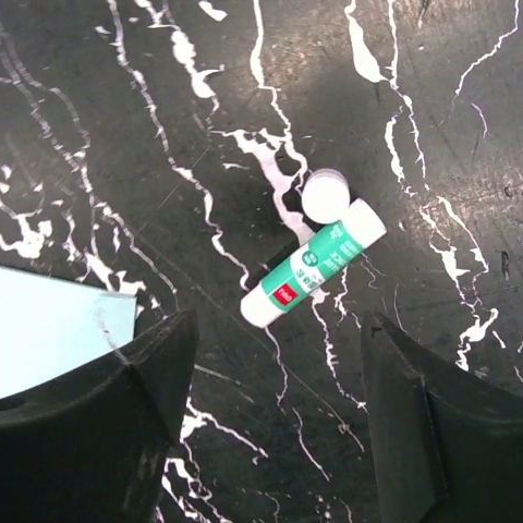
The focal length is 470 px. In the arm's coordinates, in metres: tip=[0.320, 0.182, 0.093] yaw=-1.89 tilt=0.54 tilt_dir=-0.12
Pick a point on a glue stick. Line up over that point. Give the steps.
Glue stick: at (314, 265)
Spot straight below the gripper: (297, 258)
Error right in the image ≈ 0.007 m
Error up in the image ≈ -0.003 m
Image right, in the arm's axes = (cos(yaw), sin(yaw)) = (cos(-1.89), sin(-1.89)) = (-0.314, -0.949)
Image up, in the arm's axes = (-sin(yaw), cos(yaw)) = (0.949, -0.314)
Move = error right × image right + error up × image up = 0.007 × (-0.314, -0.949) + (-0.003) × (0.949, -0.314) = (-0.005, -0.006) m
Target = tip + move = (0.320, 0.182) + (-0.005, -0.006) = (0.315, 0.176) m
Distance to move = √((-0.005)² + (-0.006)²) = 0.008 m
Lined up before the move (within 0.02 m)? 0.008 < 0.02, so yes
